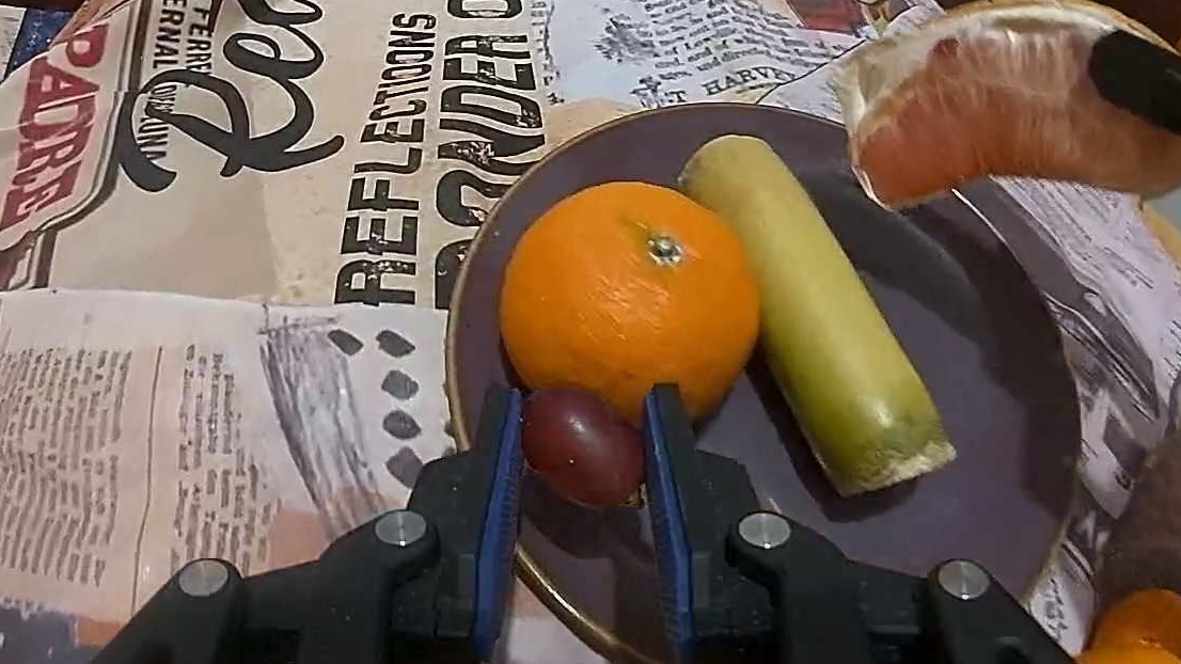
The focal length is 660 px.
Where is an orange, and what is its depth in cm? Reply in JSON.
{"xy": [629, 289], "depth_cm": 14.0}
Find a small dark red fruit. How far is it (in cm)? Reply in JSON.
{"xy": [576, 439], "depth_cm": 10.9}
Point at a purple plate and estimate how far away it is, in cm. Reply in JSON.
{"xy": [961, 304], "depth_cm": 19.6}
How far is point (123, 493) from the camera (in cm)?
12.4
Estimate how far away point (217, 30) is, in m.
0.288
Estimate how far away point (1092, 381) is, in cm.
18.8
